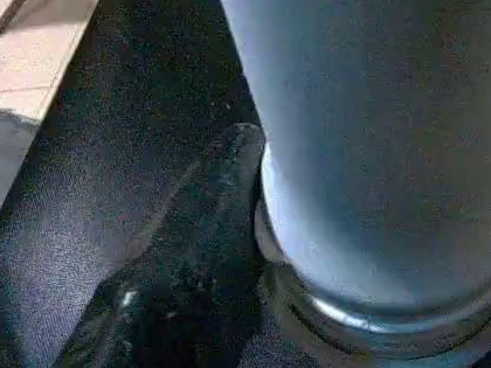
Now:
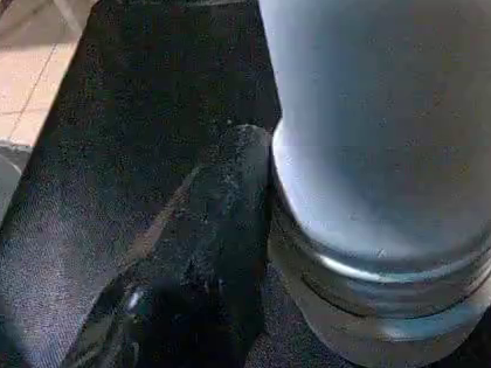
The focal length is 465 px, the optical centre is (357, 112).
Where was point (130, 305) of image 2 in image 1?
on the gripper
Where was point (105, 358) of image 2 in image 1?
on the gripper
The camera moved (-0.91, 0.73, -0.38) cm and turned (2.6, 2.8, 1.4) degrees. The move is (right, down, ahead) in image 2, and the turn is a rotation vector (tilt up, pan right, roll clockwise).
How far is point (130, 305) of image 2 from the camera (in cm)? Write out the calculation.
Same point in image 1: it moves with the camera, so can't triangulate
Estimated depth ≈ 5.4 cm
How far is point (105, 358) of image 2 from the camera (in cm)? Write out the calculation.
Same point in image 1: it moves with the camera, so can't triangulate
Estimated depth ≈ 5.1 cm
